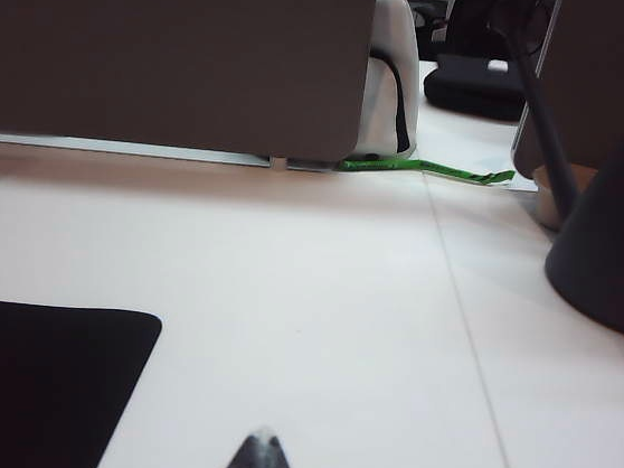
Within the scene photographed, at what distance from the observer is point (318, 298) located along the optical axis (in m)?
0.460

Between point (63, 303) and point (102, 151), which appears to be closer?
point (63, 303)

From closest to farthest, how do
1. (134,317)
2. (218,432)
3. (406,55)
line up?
1. (218,432)
2. (134,317)
3. (406,55)

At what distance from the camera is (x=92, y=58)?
61.4 cm

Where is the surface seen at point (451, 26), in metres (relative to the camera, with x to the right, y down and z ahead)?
(0.797, -1.188, 2.944)

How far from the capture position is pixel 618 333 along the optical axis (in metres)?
0.451

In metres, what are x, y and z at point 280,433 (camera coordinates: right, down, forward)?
(-0.021, 0.132, 0.336)

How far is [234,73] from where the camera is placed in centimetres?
61.2

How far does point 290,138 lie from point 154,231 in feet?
0.711

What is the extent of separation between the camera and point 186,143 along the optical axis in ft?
2.187

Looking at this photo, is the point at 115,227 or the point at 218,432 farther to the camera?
the point at 115,227

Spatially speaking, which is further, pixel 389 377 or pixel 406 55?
pixel 406 55

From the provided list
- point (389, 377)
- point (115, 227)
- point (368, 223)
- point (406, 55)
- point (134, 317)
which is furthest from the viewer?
point (406, 55)

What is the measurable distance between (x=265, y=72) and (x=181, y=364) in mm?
371

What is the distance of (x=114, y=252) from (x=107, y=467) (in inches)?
9.36

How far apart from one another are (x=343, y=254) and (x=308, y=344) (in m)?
0.137

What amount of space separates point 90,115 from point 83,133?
0.029 m

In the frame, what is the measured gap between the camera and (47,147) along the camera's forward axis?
2.280 ft

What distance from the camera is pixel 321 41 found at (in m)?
0.585

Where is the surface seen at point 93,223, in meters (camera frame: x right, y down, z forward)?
(-0.232, -0.011, 0.540)

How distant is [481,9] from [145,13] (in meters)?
2.672

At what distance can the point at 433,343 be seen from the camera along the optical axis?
0.421 metres

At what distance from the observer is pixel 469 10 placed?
9.377 feet
